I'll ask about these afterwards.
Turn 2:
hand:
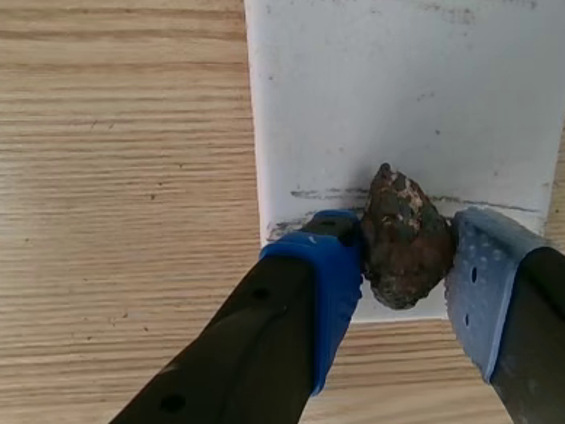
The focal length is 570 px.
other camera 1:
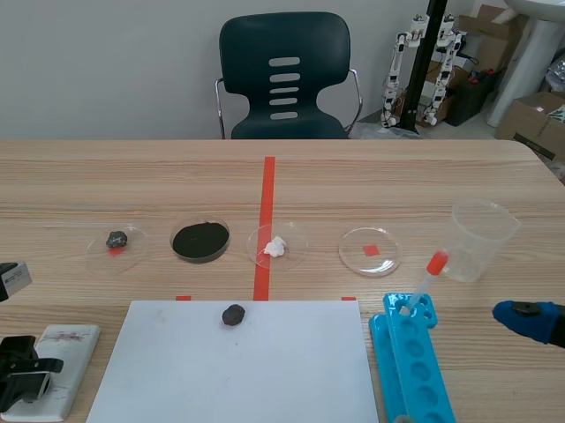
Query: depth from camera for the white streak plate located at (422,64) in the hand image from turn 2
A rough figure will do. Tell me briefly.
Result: Roughly 0.10 m from the viewpoint.
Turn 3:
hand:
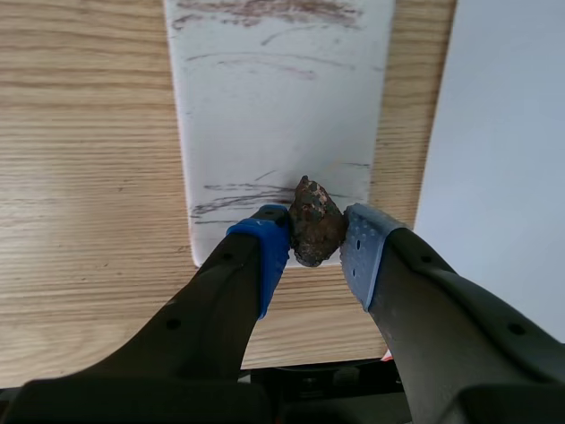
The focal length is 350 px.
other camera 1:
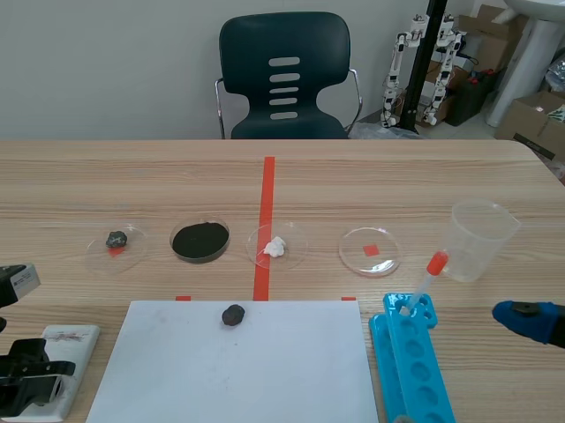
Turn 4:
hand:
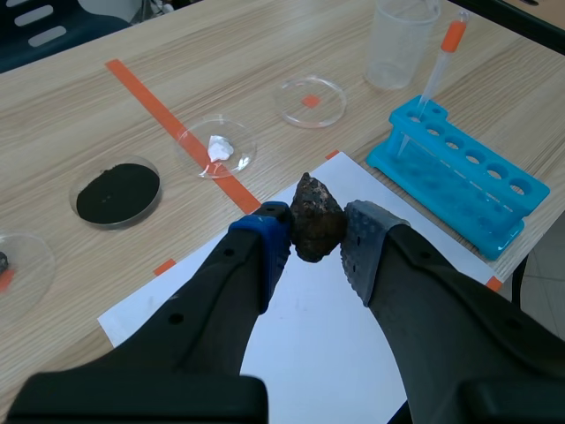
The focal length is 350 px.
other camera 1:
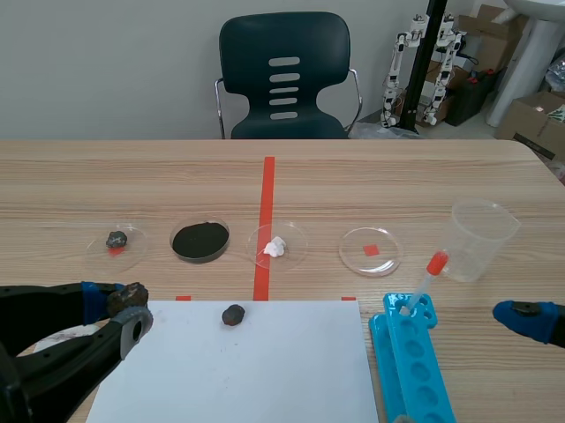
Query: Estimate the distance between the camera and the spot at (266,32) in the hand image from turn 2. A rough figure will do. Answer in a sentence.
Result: I'd estimate 0.10 m.
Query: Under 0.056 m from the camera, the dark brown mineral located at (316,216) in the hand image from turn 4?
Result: Nope
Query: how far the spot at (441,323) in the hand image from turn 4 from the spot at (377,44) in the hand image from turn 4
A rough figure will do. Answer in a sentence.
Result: They're about 0.41 m apart.
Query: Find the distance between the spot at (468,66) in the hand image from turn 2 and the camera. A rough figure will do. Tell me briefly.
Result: Approximately 0.10 m.
